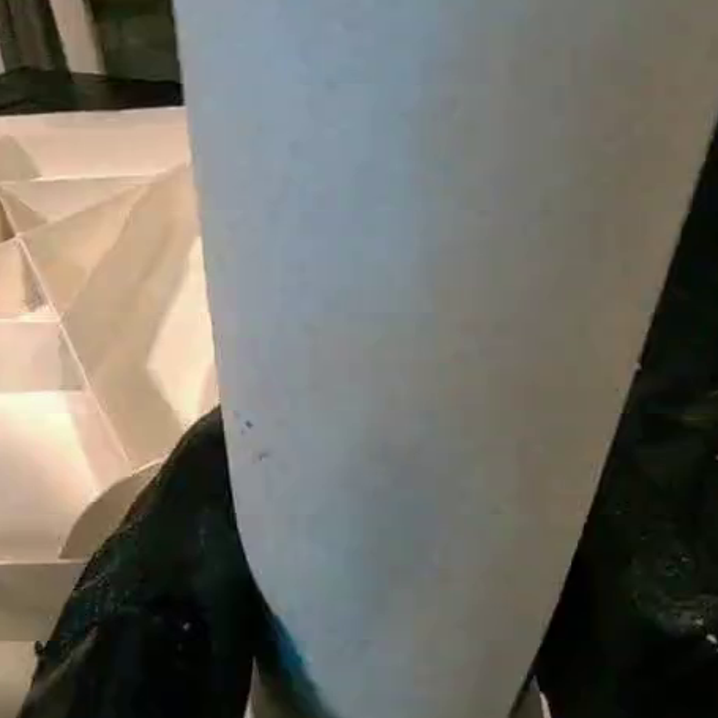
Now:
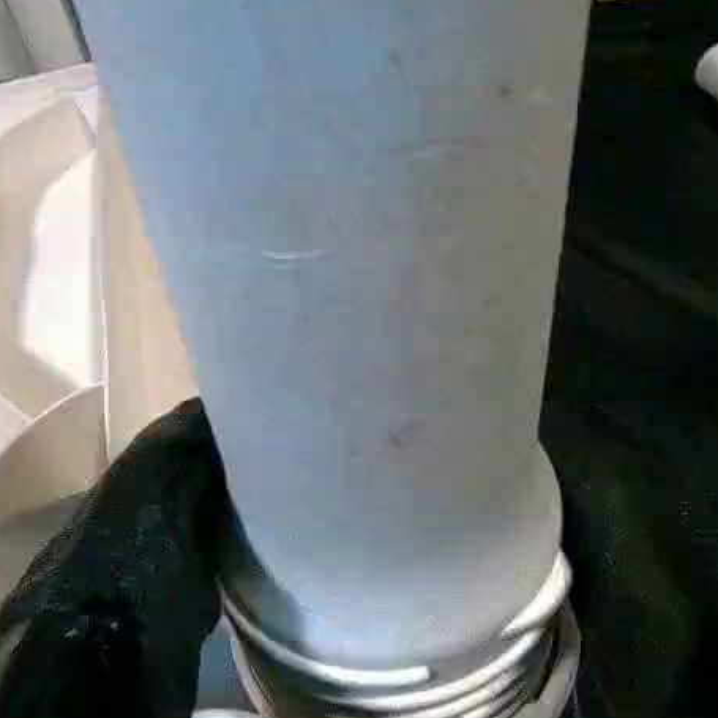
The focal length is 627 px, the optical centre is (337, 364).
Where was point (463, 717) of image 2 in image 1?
out of view
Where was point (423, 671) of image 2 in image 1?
out of view
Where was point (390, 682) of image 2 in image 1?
out of view
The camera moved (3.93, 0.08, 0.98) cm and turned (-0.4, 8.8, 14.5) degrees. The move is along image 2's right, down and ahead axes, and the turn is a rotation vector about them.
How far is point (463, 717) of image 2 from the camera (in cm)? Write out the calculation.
Same point in image 1: out of view, so can't triangulate
Estimated depth ≈ 7.8 cm
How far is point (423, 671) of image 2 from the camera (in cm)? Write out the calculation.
Same point in image 1: out of view, so can't triangulate
Estimated depth ≈ 7.6 cm
